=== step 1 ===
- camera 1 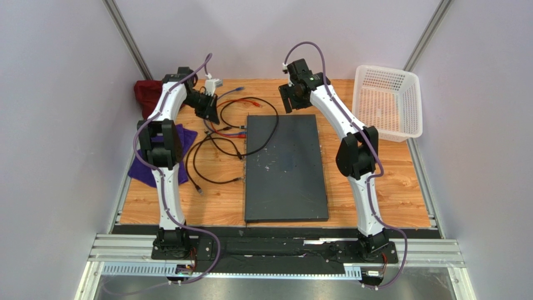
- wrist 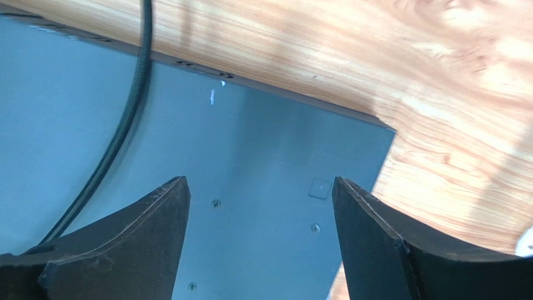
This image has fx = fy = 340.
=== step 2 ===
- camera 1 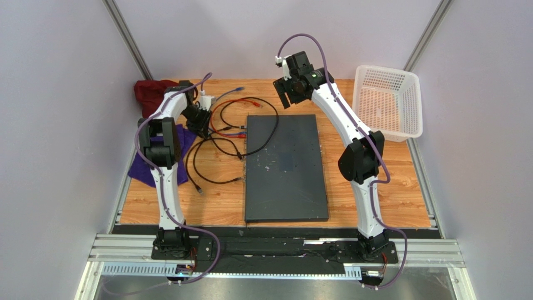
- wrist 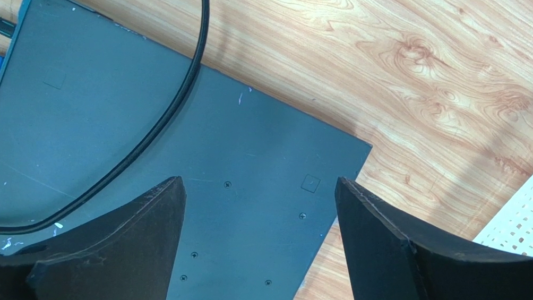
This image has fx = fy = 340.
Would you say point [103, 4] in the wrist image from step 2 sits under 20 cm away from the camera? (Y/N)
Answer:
N
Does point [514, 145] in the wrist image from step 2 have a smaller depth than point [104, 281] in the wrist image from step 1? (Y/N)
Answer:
N
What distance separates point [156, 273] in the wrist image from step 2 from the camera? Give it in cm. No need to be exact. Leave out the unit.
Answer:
11
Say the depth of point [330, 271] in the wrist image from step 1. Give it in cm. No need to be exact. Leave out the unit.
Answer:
25
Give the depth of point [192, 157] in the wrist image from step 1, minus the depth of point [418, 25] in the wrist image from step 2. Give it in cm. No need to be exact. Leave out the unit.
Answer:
-10
